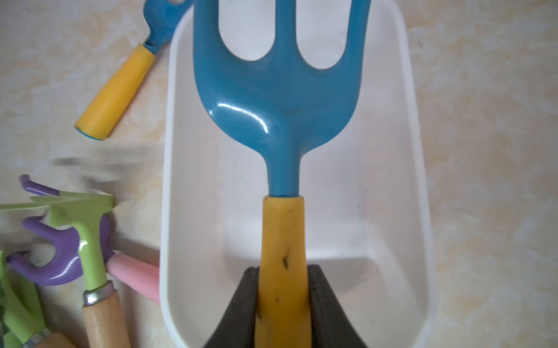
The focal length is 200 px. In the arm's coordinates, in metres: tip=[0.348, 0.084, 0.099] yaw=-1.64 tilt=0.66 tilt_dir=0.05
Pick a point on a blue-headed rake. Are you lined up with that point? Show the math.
Blue-headed rake: pixel (278, 99)
Going straight down, the gripper lands at: (281, 282)
Offset right in the image ≈ 0.000 m
Offset up in the image ≈ 0.079 m
Image right, in the arm's axes = (cos(yaw), sin(yaw)) = (cos(-1.64), sin(-1.64)) = (-0.069, -0.998)
Image up, in the arm's axes = (-sin(yaw), cos(yaw)) = (0.998, -0.069)
Move = offset right × image right + offset up × image up = 0.000 × (-0.069, -0.998) + 0.079 × (0.998, -0.069) = (0.079, -0.005) m
Target = tip + move = (0.348, 0.084) + (0.079, -0.005) = (0.427, 0.079) m
Distance to move = √(0.079² + (-0.005)²) = 0.079 m
Lined up (within 0.02 m)? 0.079 ≥ 0.02, so no
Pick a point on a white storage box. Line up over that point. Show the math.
White storage box: pixel (169, 180)
Going straight down, the gripper lands at: (281, 282)
Offset right in the image ≈ -0.078 m
Offset up in the image ≈ 0.050 m
Image right, in the arm's axes = (cos(yaw), sin(yaw)) = (cos(-1.64), sin(-1.64)) = (-0.069, -0.998)
Image up, in the arm's axes = (-sin(yaw), cos(yaw)) = (0.998, -0.069)
Move = offset right × image right + offset up × image up = -0.078 × (-0.069, -0.998) + 0.050 × (0.998, -0.069) = (0.055, 0.074) m
Target = tip + move = (0.348, 0.084) + (0.055, 0.074) = (0.403, 0.158) m
Distance to move = √(0.055² + 0.074²) = 0.092 m
Lined up before the move (within 0.02 m)? 0.092 ≥ 0.02, so no
